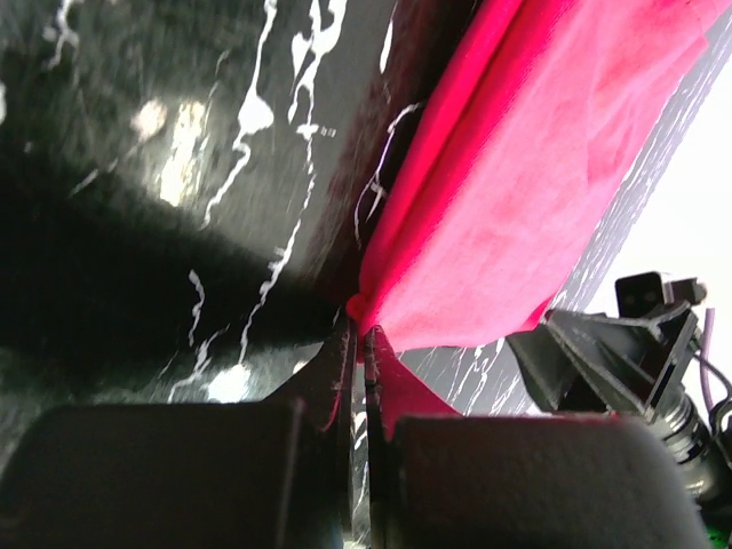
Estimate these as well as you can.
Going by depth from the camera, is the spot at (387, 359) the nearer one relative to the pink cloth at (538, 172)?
Yes.
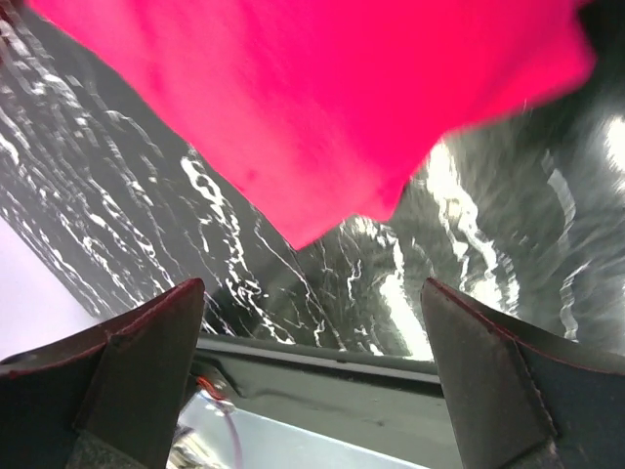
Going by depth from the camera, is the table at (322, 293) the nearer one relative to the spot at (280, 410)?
Yes.
